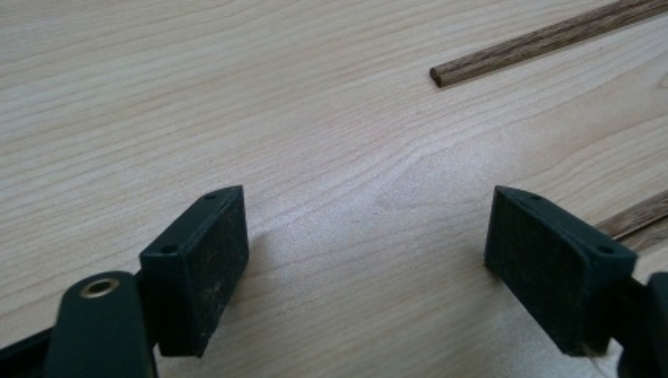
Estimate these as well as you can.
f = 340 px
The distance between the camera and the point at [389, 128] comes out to 5.1 inches.
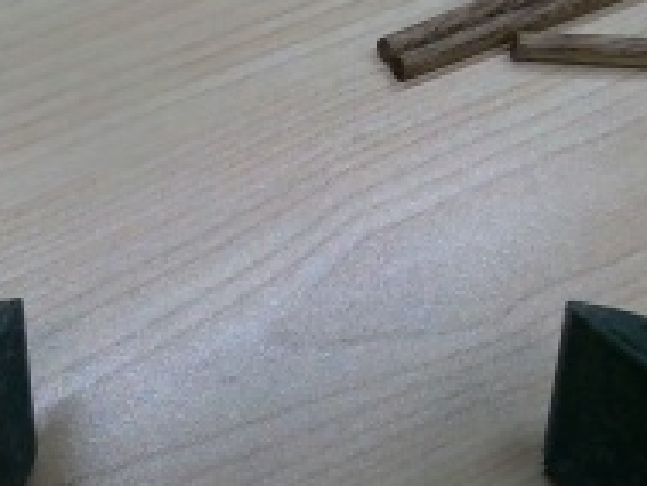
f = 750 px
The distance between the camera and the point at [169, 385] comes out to 4.2 inches.
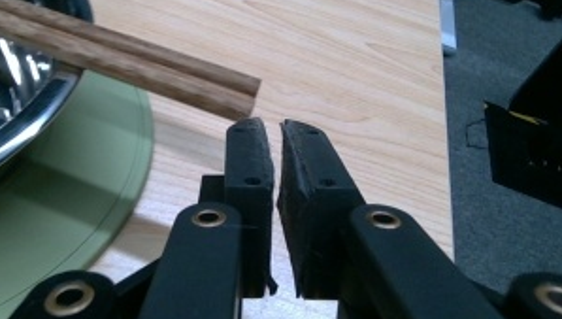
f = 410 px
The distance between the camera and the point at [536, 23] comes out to 68.9 inches.
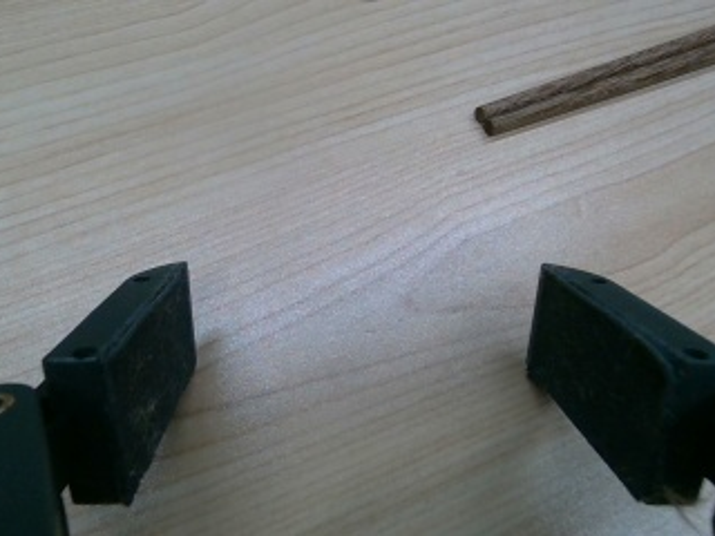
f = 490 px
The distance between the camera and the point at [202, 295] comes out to 4.4 inches.
